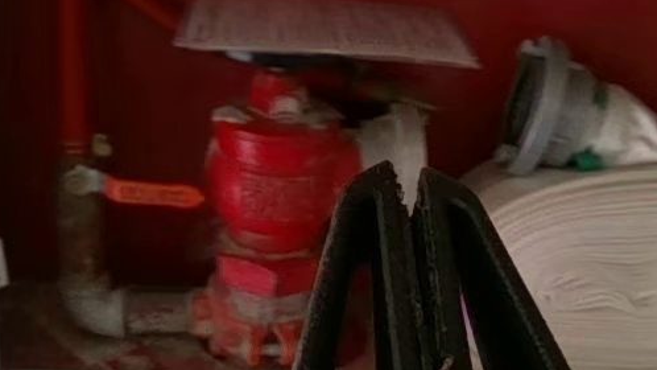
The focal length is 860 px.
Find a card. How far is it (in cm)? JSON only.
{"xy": [326, 29], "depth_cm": 54.7}
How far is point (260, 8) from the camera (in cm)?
58.4
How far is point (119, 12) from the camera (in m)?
0.638
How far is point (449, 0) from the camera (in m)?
0.651
